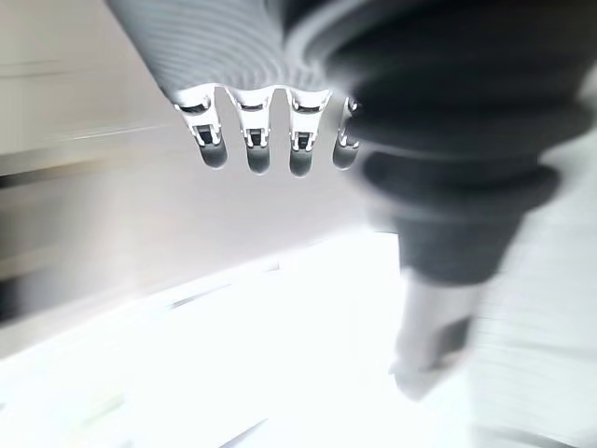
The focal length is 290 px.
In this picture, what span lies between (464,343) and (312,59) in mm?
234

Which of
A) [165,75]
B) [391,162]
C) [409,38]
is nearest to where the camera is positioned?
[409,38]

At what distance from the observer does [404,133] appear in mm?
92

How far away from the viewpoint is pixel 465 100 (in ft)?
0.375

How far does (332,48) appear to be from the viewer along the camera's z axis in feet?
0.246

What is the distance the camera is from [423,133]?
0.089m

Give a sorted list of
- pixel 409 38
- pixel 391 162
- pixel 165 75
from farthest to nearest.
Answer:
pixel 165 75, pixel 391 162, pixel 409 38

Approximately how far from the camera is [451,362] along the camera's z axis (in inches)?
9.88

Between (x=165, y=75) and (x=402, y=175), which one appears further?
(x=165, y=75)

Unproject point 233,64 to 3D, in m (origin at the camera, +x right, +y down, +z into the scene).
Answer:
(-0.033, -0.082, 0.135)

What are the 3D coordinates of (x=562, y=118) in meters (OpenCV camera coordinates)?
(0.101, -0.048, 0.113)

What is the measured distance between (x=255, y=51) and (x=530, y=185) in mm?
133

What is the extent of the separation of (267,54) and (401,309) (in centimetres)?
18.9

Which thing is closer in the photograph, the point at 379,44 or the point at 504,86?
the point at 379,44

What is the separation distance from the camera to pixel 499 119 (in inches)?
4.49

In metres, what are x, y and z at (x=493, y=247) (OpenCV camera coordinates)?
(0.073, 0.003, 0.112)

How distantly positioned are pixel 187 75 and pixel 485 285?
176 mm

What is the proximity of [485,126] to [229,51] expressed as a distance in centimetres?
11.2

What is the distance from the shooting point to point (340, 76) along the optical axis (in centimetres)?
8.2

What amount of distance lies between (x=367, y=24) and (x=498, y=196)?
0.349ft

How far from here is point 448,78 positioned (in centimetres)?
11.0

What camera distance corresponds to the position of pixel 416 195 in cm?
10.8

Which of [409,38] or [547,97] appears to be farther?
[547,97]
